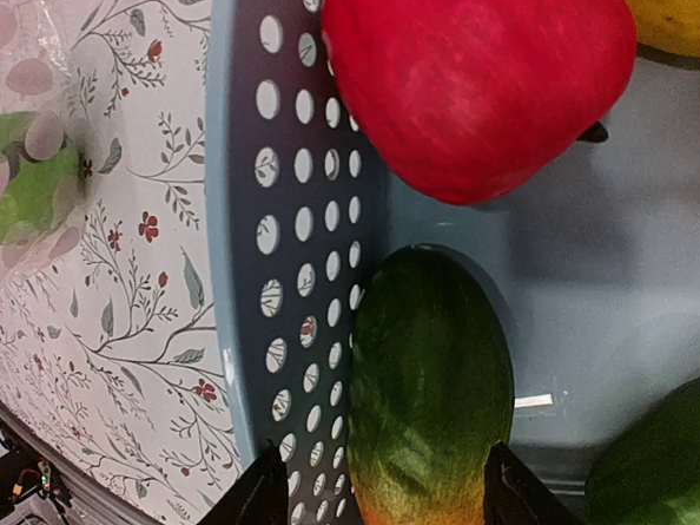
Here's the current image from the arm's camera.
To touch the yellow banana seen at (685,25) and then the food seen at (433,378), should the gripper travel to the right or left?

Left.

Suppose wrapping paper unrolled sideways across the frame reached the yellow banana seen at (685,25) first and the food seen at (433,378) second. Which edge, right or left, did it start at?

Right.

